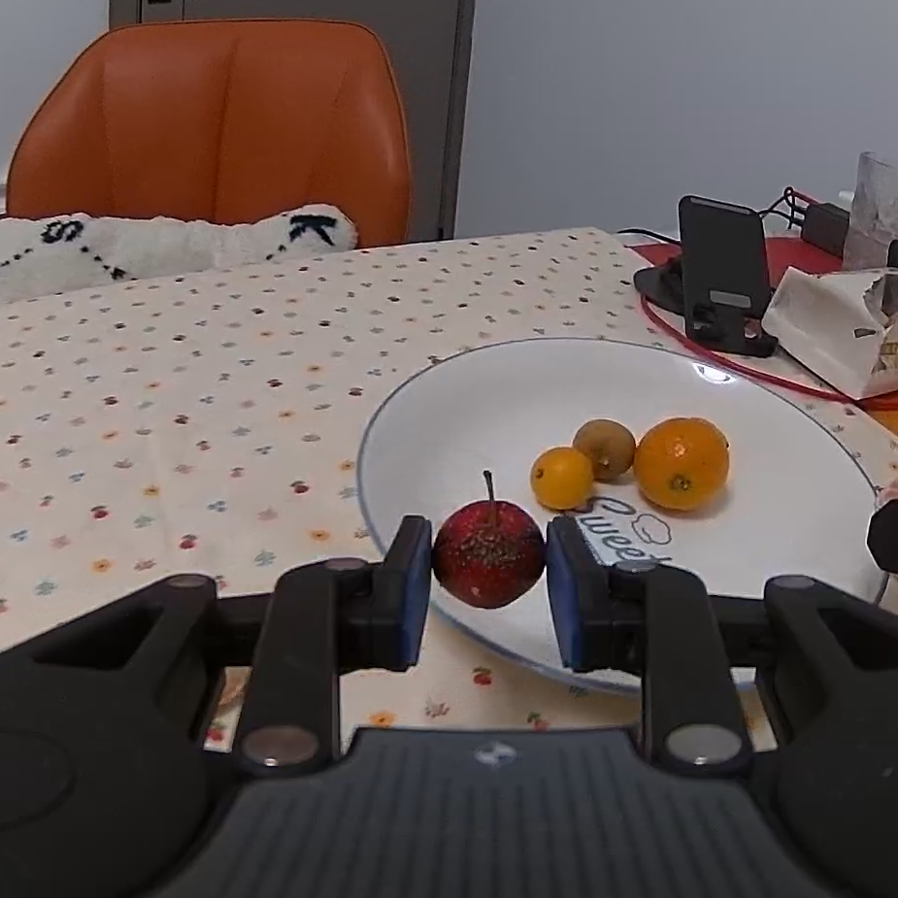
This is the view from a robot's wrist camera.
**If the round brown fruit at 605,443 were moved to exactly where the red fruit at 486,561 is, would it look smaller in the photo?**
No

**From the camera's spot, on which side of the red fruit at 486,561 should I tell someone to look for the orange at 681,460, left or right?**
Right

**Hauling the orange at 681,460 over to the red fruit at 486,561, which side of the orange at 681,460 is the leading side, left or right?**
Left

**If the lens is focused on the orange at 681,460, should I tell the photographer to turn the focus farther or nearer to sharpen the red fruit at 486,561?**
Nearer

